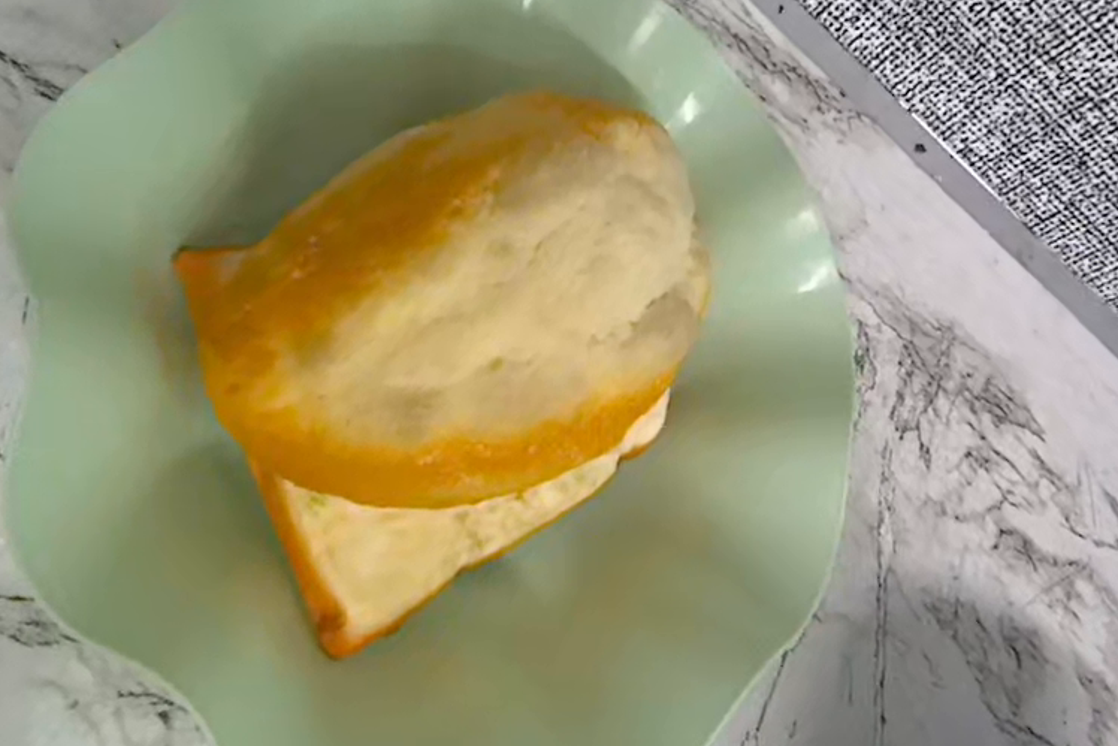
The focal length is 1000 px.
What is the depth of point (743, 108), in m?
0.319
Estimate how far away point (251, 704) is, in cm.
21.8
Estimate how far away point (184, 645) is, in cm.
20.9
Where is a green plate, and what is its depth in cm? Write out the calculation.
Pixel: (541, 700)
Edge pixels: (31, 377), (852, 386)
Apparent size = √((852 - 31)² + (386 - 377)²) = 821 px
True size ≈ 21.5 cm
Depth = focal length · true size / apparent size = 1000 · 21.5 / 821 = 26.2 cm
